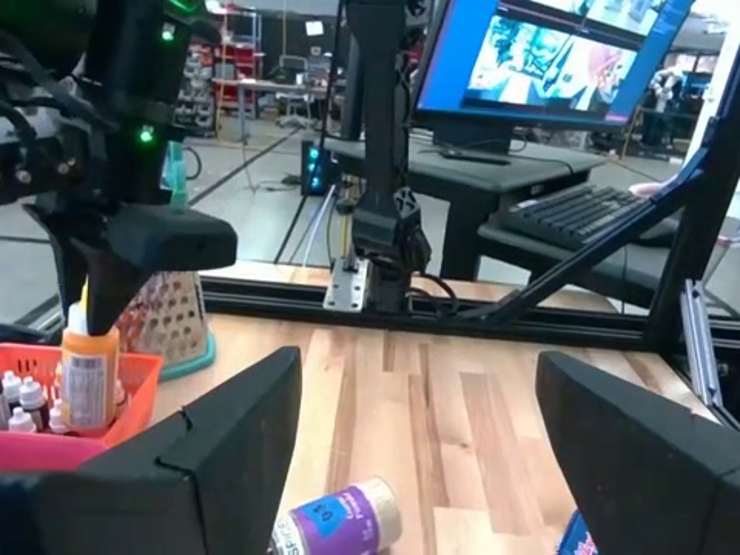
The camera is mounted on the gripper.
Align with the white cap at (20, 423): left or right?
left

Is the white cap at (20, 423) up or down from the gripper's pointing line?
down

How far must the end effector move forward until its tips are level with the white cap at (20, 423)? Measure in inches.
8.6 inches

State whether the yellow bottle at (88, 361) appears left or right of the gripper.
left

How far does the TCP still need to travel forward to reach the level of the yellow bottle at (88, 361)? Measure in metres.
0.205 metres

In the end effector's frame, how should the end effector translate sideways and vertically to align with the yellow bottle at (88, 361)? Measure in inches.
8.2 inches left; 4.4 inches down

